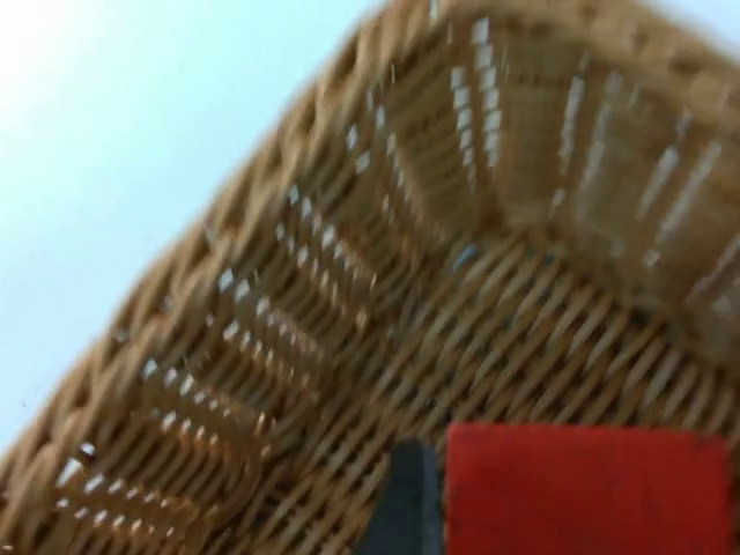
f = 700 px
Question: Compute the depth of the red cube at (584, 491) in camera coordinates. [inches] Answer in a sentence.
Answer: Relative to the camera, the red cube at (584, 491) sits at a depth of 5.0 in.

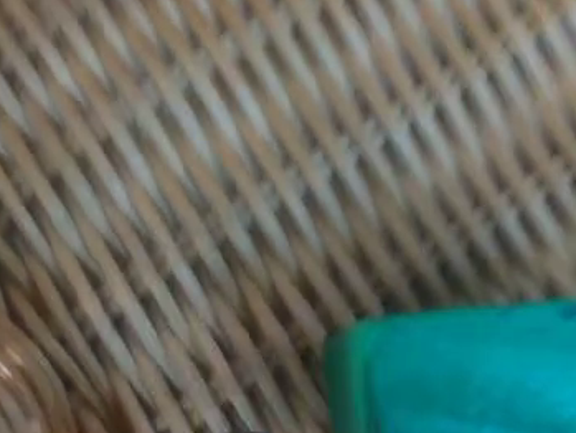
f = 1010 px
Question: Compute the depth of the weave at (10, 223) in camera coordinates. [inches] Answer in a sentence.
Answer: Relative to the camera, the weave at (10, 223) sits at a depth of 6.7 in.

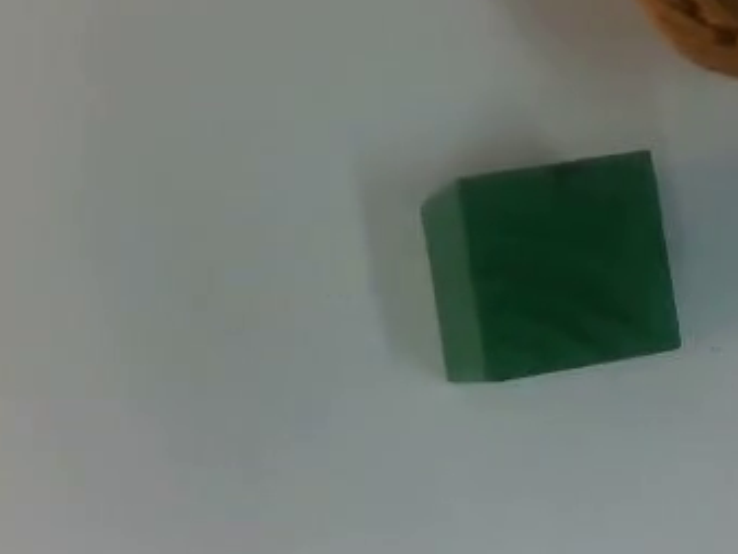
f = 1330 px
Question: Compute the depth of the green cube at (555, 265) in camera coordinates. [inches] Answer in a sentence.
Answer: Relative to the camera, the green cube at (555, 265) sits at a depth of 12.2 in.

